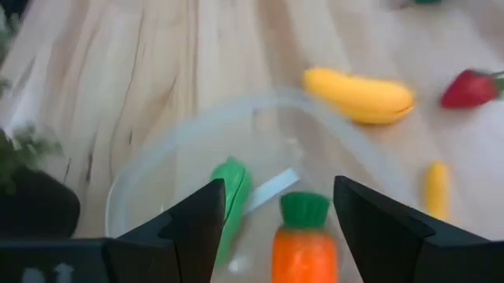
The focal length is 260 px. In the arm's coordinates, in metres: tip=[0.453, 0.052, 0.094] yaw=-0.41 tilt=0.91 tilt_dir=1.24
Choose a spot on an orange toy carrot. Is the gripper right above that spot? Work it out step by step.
Orange toy carrot: at (305, 259)
Going straight down, the gripper lands at: (281, 226)
Gap right in the image ≈ 0.013 m
Gap up in the image ≈ -0.020 m
Image right, in the arm's axes = (cos(yaw), sin(yaw)) = (cos(-0.41), sin(-0.41)) = (0.917, -0.399)
Image up, in the arm's axes = (-sin(yaw), cos(yaw)) = (0.399, 0.917)
Move = gap right · image right + gap up · image up = 0.013 · (0.917, -0.399) + (-0.020) · (0.399, 0.917) = (0.004, -0.024) m
Target = tip + move = (0.453, 0.052) + (0.004, -0.024) = (0.457, 0.028) m
Length of the move = √(0.004² + (-0.024)²) = 0.024 m
Lined up (within 0.02 m)? 0.024 ≥ 0.02, so no
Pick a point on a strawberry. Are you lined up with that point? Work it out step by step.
Strawberry: at (476, 86)
Going straight down, the gripper lands at: (281, 226)
Gap right in the image ≈ 0.165 m
Gap up in the image ≈ 0.108 m
Image right, in the arm's axes = (cos(yaw), sin(yaw)) = (cos(-0.41), sin(-0.41)) = (0.917, -0.399)
Image up, in the arm's axes = (-sin(yaw), cos(yaw)) = (0.399, 0.917)
Move = gap right · image right + gap up · image up = 0.165 · (0.917, -0.399) + 0.108 · (0.399, 0.917) = (0.194, 0.033) m
Target = tip + move = (0.453, 0.052) + (0.194, 0.033) = (0.647, 0.085) m
Length of the move = √(0.194² + 0.033²) = 0.197 m
Lined up (within 0.02 m)? 0.197 ≥ 0.02, so no
